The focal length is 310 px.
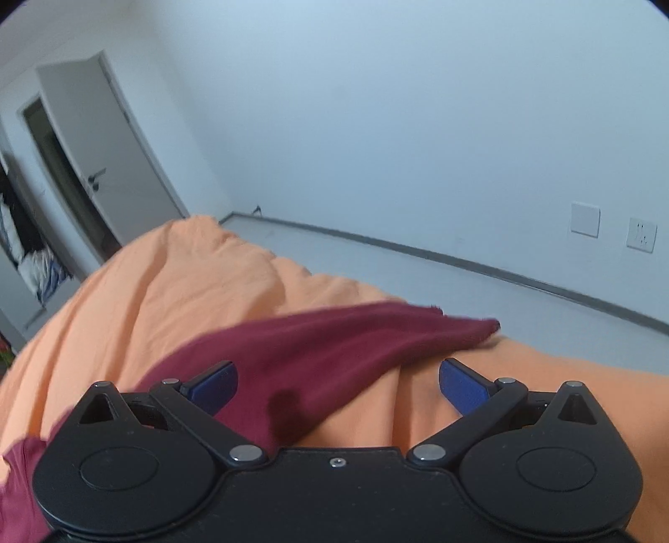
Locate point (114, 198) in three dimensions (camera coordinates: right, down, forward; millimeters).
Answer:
(-1582, -635, 1752)

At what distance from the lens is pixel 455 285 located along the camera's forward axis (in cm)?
127.3

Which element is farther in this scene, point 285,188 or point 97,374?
point 285,188

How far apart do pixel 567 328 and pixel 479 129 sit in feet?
2.501

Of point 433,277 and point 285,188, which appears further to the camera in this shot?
point 285,188

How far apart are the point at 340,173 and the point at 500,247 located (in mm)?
845

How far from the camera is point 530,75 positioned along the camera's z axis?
0.598 m

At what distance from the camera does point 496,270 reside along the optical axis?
3.944 feet

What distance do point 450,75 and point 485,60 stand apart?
5.53 inches

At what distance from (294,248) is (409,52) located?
1.411 meters

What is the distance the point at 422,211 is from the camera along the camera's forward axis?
51.77 inches

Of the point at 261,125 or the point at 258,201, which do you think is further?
the point at 258,201

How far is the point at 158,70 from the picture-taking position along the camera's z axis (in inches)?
76.63

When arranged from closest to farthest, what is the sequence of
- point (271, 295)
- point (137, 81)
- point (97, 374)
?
point (97, 374), point (271, 295), point (137, 81)

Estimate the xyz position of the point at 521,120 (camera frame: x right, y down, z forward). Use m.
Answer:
(0.565, -0.510, 0.725)

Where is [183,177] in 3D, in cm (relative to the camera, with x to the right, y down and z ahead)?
(-138.7, -100.3, 247.4)

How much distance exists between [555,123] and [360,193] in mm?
1006

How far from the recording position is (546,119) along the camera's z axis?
66.1 cm

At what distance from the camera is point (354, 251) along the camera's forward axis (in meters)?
1.730

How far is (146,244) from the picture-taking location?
473 millimetres

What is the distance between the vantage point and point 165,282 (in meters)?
0.355

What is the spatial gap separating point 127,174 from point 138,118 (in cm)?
62.2

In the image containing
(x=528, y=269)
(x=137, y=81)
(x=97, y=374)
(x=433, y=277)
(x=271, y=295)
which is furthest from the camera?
(x=137, y=81)
